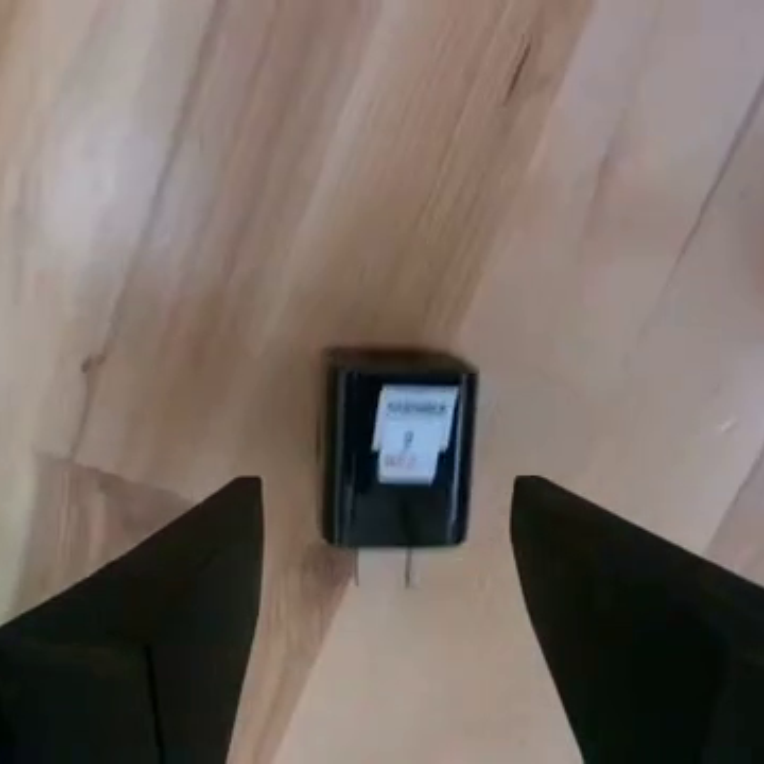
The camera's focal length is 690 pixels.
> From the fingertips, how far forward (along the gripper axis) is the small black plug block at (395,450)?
Roughly 2.8 centimeters ahead of the tips.
